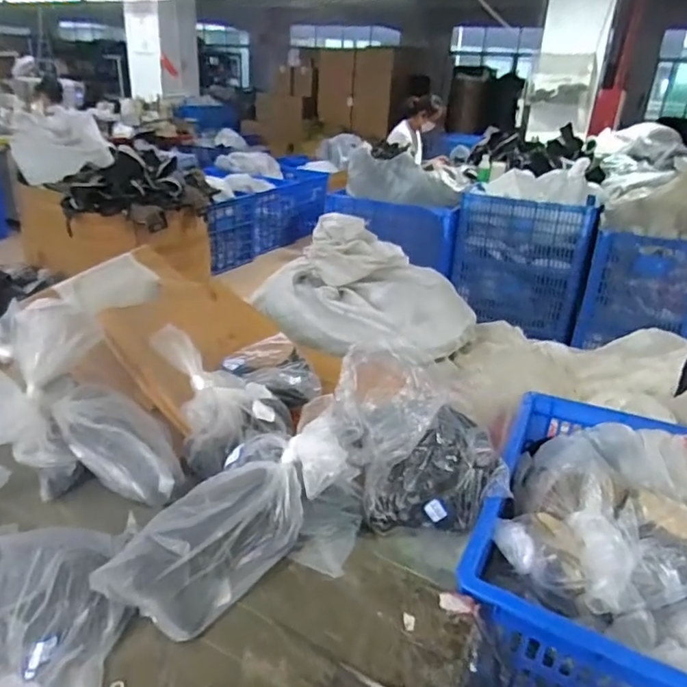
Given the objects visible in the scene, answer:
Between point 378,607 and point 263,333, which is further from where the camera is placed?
point 263,333

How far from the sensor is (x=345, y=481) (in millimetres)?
688

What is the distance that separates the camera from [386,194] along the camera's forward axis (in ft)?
8.523

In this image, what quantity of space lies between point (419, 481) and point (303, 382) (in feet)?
0.812

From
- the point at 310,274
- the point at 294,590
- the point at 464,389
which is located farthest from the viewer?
the point at 310,274

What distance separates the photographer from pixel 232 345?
40.05 inches

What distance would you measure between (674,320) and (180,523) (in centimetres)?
227.4

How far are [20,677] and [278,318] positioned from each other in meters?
0.831

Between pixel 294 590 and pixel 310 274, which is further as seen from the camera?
pixel 310 274

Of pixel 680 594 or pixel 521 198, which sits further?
pixel 521 198

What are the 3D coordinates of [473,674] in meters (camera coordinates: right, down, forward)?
(0.129, 0.328, 0.545)

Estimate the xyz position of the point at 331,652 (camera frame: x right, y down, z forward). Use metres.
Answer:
(-0.012, 0.309, 0.550)

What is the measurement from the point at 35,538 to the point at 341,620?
329mm

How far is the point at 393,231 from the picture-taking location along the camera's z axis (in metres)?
2.681

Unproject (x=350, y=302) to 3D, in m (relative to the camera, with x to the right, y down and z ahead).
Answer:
(0.015, -0.095, 1.280)

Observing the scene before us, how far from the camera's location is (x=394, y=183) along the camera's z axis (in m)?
2.545

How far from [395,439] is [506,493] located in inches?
6.58

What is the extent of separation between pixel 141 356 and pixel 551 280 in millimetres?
2051

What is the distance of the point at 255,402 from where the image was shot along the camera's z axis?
81.4 centimetres

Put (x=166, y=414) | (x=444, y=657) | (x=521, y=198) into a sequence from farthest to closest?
(x=521, y=198), (x=166, y=414), (x=444, y=657)

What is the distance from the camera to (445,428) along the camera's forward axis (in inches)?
29.91

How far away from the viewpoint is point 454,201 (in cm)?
244.0

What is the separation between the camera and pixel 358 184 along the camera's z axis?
2.689 m
